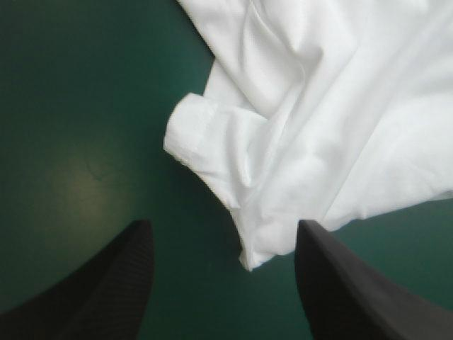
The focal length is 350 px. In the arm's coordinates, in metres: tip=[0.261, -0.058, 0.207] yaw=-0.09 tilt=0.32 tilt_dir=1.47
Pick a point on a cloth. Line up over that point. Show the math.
Cloth: at (321, 120)
Where the gripper would land: (225, 192)
Gap right in the picture ≈ 0.070 m
Gap up in the picture ≈ 0.047 m
Picture right, in the arm's axes = (cos(yaw), sin(yaw)) = (cos(-0.09), sin(-0.09)) = (0.996, -0.090)
Picture up, in the arm's axes = (-sin(yaw), cos(yaw)) = (0.090, 0.996)
Move = gap right × picture right + gap up × picture up = 0.070 × (0.996, -0.090) + 0.047 × (0.090, 0.996) = (0.074, 0.041) m
New position = tip + move = (0.261, -0.058) + (0.074, 0.041) = (0.335, -0.017) m
Distance to move = √(0.074² + 0.041²) = 0.085 m
Lined up before the move (within 0.02 m)? 0.085 ≥ 0.02, so no
